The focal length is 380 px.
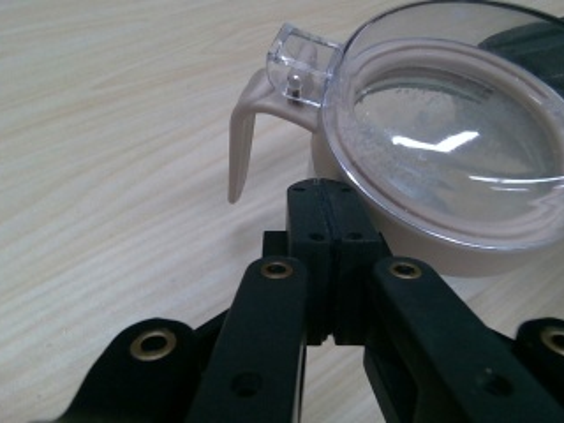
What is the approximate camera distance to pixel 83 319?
0.534 ft

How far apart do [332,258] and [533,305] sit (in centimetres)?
14.8

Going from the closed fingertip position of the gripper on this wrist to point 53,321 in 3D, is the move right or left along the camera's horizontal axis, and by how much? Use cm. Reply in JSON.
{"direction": "left", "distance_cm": 10.8}

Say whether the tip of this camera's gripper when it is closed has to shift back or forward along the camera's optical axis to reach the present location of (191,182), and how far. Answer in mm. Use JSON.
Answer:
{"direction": "forward", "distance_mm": 92}

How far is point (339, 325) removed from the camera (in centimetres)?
8.4

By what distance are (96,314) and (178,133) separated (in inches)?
4.20

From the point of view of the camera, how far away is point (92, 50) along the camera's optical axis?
253 mm

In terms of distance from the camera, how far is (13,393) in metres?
0.15

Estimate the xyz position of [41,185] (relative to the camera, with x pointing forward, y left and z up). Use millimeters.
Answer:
(196, 122, 13)

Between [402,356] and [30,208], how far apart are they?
192mm

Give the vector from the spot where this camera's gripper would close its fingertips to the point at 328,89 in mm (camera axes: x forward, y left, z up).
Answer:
(3, -1, 39)

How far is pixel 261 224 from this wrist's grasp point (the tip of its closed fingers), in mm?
85

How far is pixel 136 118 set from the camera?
0.734 ft

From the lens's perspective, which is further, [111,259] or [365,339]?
[111,259]

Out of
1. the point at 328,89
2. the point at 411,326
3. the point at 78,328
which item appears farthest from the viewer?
the point at 78,328

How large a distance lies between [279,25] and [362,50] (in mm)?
187

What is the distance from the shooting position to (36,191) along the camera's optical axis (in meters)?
0.19

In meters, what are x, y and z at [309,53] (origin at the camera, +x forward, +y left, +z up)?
(0.116, -0.008, 0.048)

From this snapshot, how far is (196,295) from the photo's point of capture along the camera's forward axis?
0.17 meters

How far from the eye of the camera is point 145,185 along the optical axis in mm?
200

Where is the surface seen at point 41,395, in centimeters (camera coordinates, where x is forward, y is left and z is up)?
(14.7, 9.2, -7.0)

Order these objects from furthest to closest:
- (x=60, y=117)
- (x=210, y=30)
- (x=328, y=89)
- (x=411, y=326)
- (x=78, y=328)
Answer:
(x=210, y=30), (x=60, y=117), (x=78, y=328), (x=328, y=89), (x=411, y=326)

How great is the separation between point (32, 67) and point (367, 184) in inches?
9.35

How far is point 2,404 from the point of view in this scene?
0.14 m

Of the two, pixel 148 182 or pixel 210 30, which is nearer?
pixel 148 182

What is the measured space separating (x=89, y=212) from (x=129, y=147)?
4.4cm

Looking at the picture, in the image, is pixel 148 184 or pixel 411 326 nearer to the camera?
pixel 411 326
